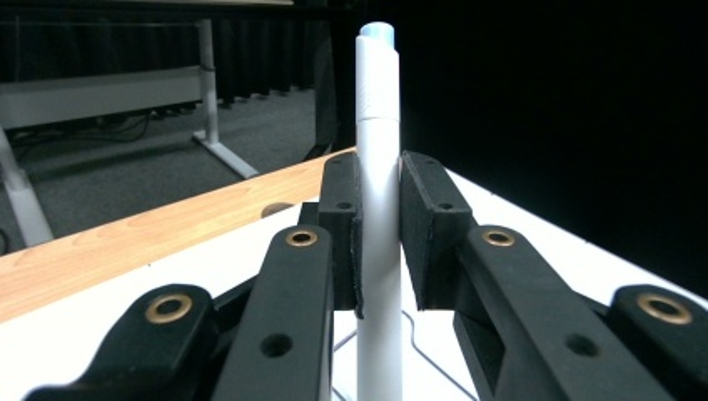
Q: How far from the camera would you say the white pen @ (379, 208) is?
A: Roughly 0.092 metres.
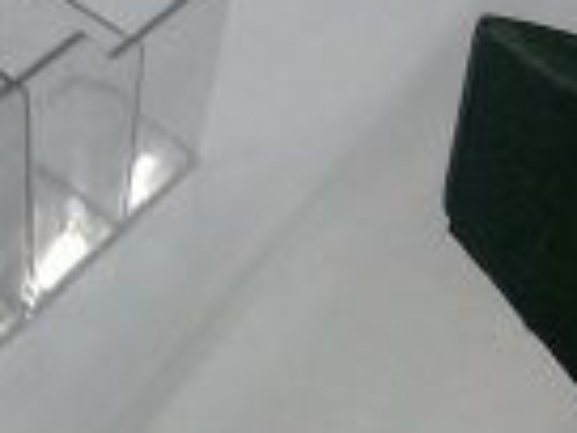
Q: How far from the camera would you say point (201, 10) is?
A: Roughly 0.241 metres.
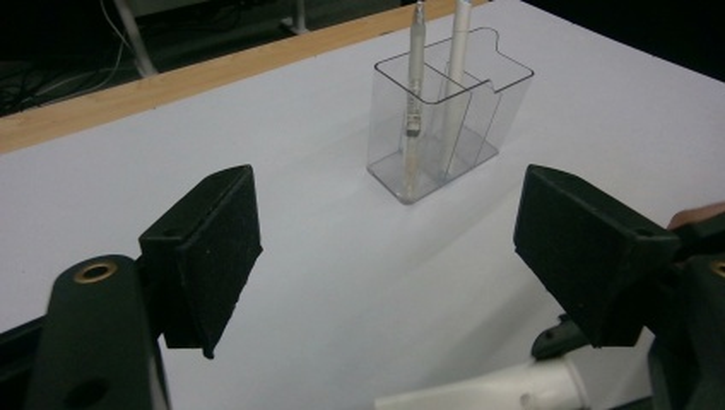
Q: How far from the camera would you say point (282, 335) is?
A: Roughly 0.238 metres.
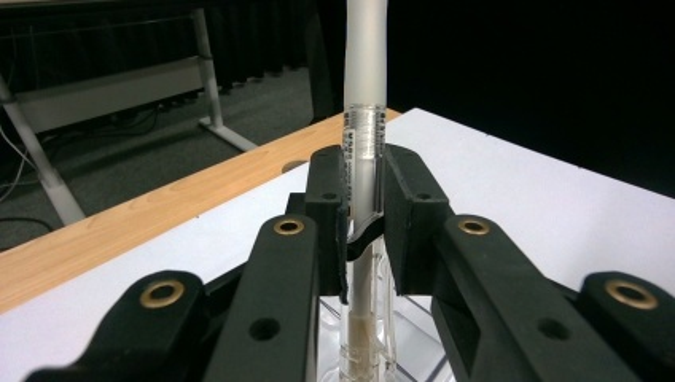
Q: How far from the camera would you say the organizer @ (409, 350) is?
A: Roughly 0.242 metres.
